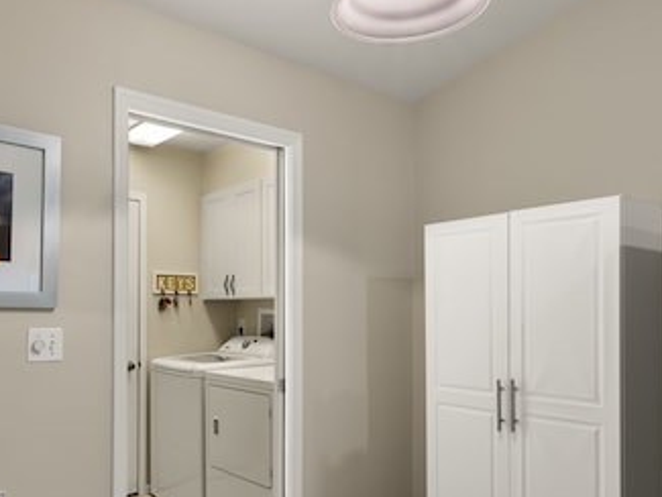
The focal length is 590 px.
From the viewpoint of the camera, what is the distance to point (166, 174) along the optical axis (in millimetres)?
4347

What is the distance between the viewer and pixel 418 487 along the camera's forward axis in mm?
3366

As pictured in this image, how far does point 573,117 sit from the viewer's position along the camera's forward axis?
9.73ft

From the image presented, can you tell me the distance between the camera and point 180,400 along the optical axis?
3.58 m

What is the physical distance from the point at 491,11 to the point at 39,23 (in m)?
1.95

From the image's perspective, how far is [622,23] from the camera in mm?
2853

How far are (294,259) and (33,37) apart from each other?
143cm

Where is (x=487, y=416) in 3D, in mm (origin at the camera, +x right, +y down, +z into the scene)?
(674, 741, 2555)

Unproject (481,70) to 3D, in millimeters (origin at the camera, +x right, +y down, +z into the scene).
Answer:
(781, -924, 3345)

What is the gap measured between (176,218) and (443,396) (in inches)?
99.3

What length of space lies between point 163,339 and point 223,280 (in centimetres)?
61

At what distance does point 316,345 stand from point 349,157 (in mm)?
1020

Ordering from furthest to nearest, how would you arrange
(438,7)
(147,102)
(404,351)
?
(404,351) → (147,102) → (438,7)

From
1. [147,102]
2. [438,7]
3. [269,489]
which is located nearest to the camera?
[438,7]

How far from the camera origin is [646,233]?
8.13 feet

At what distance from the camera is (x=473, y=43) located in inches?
124

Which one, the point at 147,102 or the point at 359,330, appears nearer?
the point at 147,102

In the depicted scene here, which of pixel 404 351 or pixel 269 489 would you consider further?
pixel 404 351

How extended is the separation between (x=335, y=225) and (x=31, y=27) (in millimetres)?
1622

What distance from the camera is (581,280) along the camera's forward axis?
2.34 m

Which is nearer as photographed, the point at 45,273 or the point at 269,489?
the point at 45,273

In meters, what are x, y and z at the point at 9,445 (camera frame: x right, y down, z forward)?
(-1.10, 0.67, 1.83)

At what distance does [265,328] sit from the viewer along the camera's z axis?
4259 millimetres
